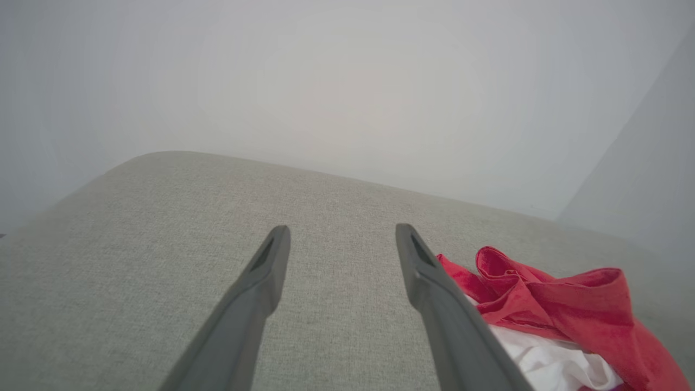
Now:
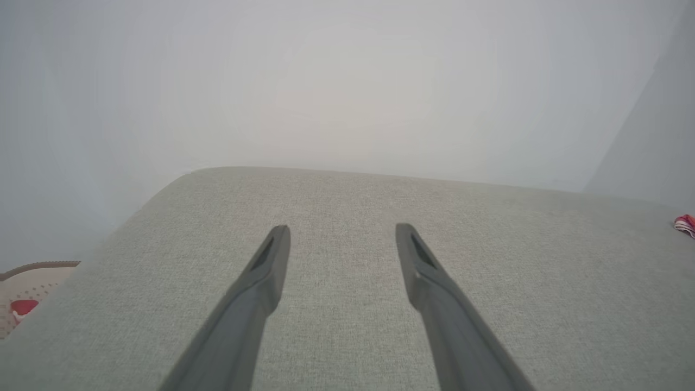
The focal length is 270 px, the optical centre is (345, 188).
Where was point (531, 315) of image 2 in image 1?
hidden
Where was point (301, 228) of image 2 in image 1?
[254, 228]
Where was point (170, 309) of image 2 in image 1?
[80, 307]
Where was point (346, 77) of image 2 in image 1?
[331, 74]
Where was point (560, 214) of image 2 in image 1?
[531, 241]
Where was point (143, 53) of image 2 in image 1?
[115, 19]
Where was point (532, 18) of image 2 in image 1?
[525, 39]
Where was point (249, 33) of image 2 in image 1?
[233, 14]
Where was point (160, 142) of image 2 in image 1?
[125, 117]
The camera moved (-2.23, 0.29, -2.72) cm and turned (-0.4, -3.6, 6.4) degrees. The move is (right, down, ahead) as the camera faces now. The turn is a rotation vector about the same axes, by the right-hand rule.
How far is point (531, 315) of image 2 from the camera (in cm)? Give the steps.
Same point in image 1: hidden, so can't triangulate
Depth by eye: about 25.0 cm
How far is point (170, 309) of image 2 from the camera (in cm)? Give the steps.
Same point in image 1: (80, 307)
Lens distortion: too large to triangulate
Depth by eye: about 23.8 cm
